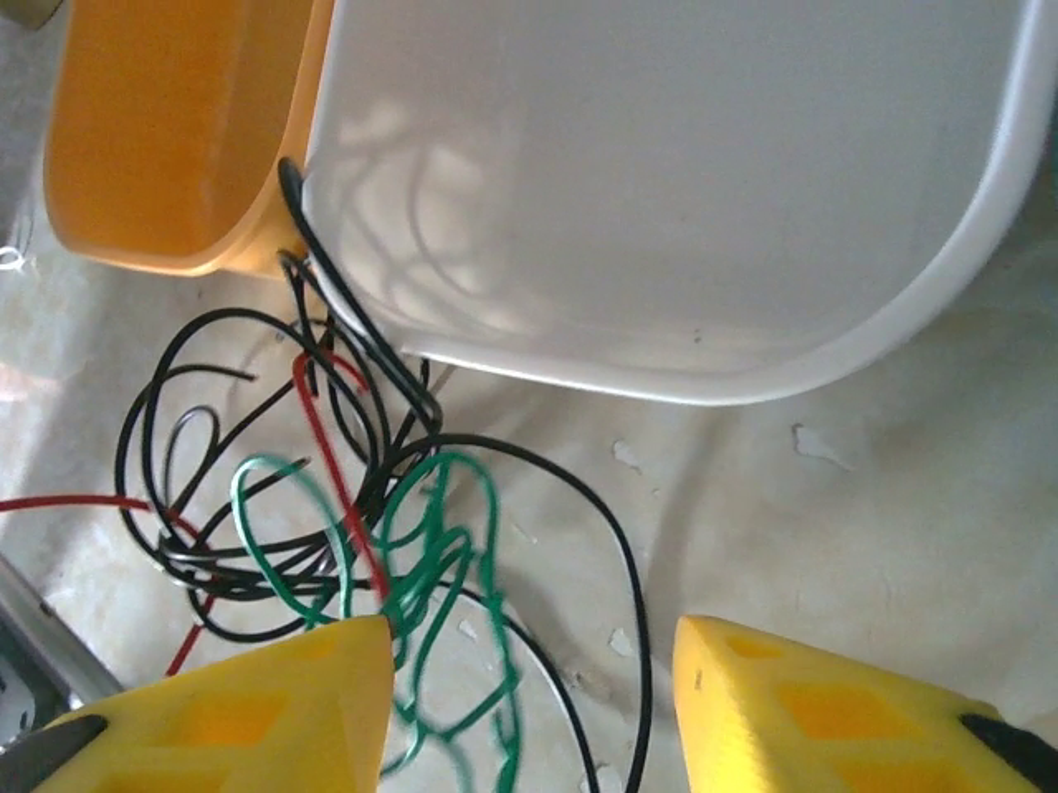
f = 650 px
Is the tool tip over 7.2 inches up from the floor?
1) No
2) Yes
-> 1
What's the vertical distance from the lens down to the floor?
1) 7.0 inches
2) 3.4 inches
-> 1
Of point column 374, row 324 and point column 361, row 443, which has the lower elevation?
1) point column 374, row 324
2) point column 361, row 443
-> 2
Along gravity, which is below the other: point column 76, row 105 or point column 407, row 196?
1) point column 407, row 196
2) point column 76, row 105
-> 1
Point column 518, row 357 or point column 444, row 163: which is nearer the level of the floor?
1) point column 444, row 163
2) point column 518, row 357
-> 1
